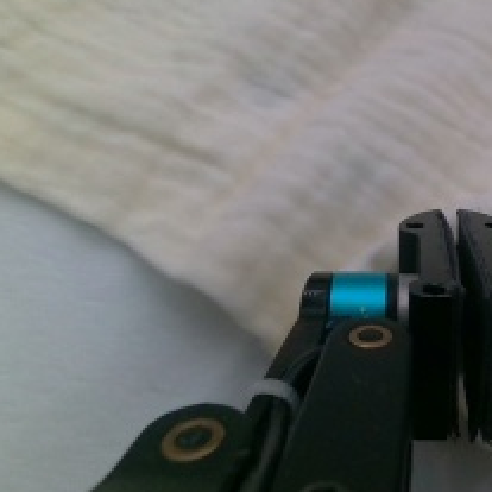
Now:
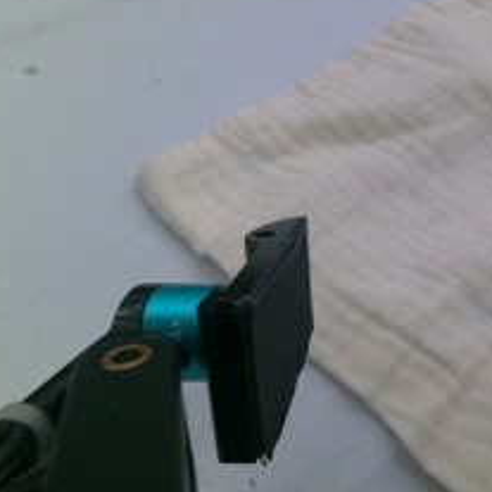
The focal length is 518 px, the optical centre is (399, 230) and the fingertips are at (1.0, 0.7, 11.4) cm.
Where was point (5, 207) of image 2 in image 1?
out of view
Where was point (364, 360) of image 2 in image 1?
[97, 177]
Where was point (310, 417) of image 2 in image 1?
[34, 268]
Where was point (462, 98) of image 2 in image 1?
out of view
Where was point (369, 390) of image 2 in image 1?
[107, 214]
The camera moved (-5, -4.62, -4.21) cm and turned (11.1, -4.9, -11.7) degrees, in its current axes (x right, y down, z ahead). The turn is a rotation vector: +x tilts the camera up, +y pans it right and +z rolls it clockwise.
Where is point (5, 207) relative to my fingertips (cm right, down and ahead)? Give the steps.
In image 1: out of view, so can't triangulate
Depth by eye ≈ 19.7 cm
Right of the camera ≈ -15.2 cm
Down from the camera ≈ -0.9 cm
From the fingertips = (right, down, depth) − fingertips = (-15.2, -0.9, 19.7) − (1.0, 0.7, 11.4) = (-16.2, -1.6, 8.3) cm
Would the fingertips close on that exact spot? no
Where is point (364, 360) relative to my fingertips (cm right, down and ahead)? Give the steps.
In image 1: (97, 177)
Lens distortion: small
Corrected for the turn = (97, 177) rotated by (-11.1, 4.9, 11.7) degrees = (162, 225)
Parallax in x = 162 − 364 = -202 px
Pixels from centre = 162 − 399 = -237 px
Depth = (focal length × move right − pixels from centre × move ahead) ÷ parallax = (518 × (-5) − (-237) × (-4.21)) ÷ (-202) = (-2590 − 997.77) ÷ (-202) = -3587.77 ÷ (-202) = 17.8 cm
Right of the camera = (x − centre x) × depth ÷ focal length = (364 − 399) × 17.8 ÷ 518 = -1.2 cm
Down from the camera = (y − centre y) × depth ÷ focal length = (360 − 230) × 17.8 ÷ 518 = 4.5 cm
From the fingertips = (right, down, depth) − fingertips = (-1.2, 4.5, 17.8) − (1.0, 0.7, 11.4) = (-2.2, 3.8, 6.4) cm
Would the fingertips close on that exact spot? no
